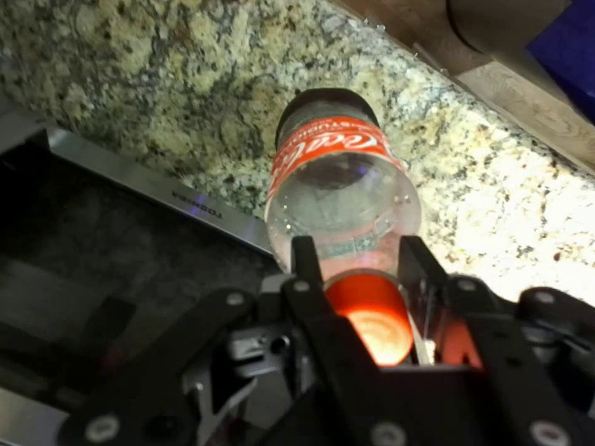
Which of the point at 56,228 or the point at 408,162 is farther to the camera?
the point at 408,162

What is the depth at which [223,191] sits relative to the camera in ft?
1.458

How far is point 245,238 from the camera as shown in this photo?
388 mm

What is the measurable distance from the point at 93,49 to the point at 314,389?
390 mm

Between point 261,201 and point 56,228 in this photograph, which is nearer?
point 56,228

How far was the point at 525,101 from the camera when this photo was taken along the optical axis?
1211mm

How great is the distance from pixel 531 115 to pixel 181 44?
1.115m

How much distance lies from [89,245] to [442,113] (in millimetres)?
302

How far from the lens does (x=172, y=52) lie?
0.383 meters

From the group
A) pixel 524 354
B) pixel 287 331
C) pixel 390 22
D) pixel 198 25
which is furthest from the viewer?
pixel 390 22

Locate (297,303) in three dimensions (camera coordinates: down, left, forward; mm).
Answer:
(21, 0, 119)

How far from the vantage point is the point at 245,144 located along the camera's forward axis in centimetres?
41.9

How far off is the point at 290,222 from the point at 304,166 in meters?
0.025

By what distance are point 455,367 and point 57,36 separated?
0.417 metres

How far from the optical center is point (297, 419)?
84 mm

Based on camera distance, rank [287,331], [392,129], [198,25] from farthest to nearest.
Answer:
[392,129]
[198,25]
[287,331]

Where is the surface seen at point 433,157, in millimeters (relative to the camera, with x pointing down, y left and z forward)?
(-59, -122, 416)

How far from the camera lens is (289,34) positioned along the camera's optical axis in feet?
1.219

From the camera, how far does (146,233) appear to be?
0.341m

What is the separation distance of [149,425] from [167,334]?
2.6cm

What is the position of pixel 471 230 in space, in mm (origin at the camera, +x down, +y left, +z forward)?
(8, -169, 449)

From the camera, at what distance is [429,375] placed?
9.6cm

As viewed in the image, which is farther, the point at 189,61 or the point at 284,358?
the point at 189,61
